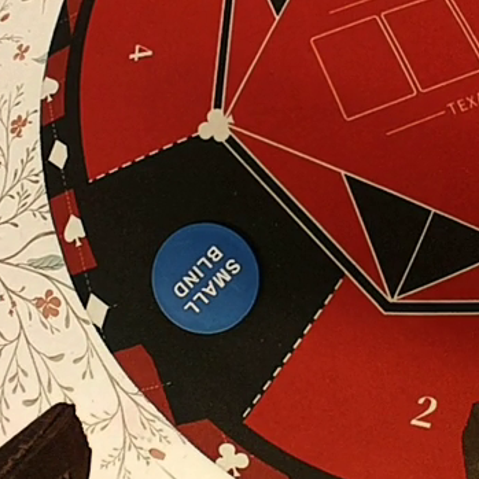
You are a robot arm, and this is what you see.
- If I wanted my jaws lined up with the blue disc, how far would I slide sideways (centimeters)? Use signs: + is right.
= -2.9
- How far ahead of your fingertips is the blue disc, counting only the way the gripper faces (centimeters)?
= 10.3
